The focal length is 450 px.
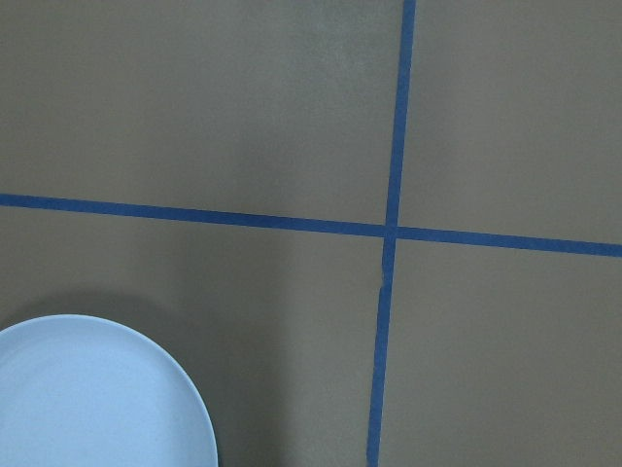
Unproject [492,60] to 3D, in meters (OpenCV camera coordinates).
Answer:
(0.148, -0.140, 0.368)

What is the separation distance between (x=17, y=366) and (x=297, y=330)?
0.225 metres

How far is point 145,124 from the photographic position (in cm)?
37.2

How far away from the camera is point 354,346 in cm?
36.3

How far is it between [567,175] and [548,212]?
3.4 centimetres

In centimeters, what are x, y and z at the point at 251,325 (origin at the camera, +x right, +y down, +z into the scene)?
(-5.0, 7.6, 36.5)

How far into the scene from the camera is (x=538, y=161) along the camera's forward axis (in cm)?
36.5

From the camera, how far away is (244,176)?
36.9cm

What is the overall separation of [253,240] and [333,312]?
0.289 ft

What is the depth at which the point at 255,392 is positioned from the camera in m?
0.364

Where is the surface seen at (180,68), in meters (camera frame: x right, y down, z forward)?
(-0.109, -0.135, 0.373)

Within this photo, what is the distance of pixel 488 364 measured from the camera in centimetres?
36.1

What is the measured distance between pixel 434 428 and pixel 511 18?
339 millimetres

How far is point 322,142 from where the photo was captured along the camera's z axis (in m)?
0.369

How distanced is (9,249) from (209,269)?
167 mm

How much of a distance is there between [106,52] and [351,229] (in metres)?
0.252

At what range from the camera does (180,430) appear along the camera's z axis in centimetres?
35.6

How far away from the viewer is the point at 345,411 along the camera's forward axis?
0.362 m
